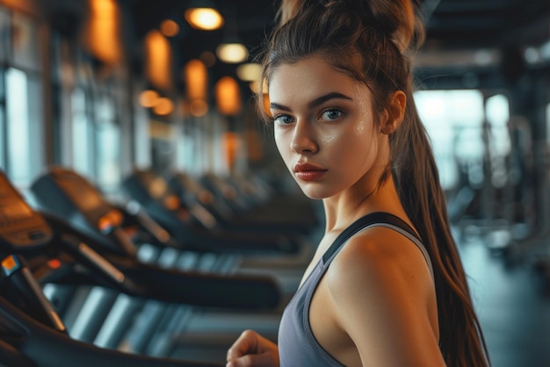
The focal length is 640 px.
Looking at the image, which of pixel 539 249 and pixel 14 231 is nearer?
pixel 14 231

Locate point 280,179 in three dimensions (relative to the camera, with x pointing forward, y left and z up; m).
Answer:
(16.72, -0.15, 0.10)

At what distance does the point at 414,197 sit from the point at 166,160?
8614 millimetres

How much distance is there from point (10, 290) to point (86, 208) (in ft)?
3.17

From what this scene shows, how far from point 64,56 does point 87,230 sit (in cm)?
348

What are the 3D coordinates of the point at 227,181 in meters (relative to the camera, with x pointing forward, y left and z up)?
(8.85, 0.66, 0.03)

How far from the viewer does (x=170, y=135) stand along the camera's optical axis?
32.1 ft

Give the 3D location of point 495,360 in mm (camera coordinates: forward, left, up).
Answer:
(3637, -1254, -1009)

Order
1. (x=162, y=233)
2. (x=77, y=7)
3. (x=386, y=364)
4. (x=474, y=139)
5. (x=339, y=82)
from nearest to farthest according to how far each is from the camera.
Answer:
(x=386, y=364) → (x=339, y=82) → (x=162, y=233) → (x=77, y=7) → (x=474, y=139)

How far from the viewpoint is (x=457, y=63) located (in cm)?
1415

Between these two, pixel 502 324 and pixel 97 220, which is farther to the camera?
pixel 502 324

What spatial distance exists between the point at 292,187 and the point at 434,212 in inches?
631

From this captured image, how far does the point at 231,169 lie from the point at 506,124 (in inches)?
294

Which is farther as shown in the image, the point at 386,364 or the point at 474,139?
the point at 474,139

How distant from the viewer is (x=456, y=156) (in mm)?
11875

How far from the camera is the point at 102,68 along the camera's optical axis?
21.5 ft

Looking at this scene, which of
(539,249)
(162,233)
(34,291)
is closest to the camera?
(34,291)

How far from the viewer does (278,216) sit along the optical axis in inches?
309

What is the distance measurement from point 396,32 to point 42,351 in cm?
98

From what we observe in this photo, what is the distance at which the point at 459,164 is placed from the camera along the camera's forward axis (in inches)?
469

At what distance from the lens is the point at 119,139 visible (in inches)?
289

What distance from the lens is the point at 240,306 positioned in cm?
231

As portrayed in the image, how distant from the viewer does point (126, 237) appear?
101 inches
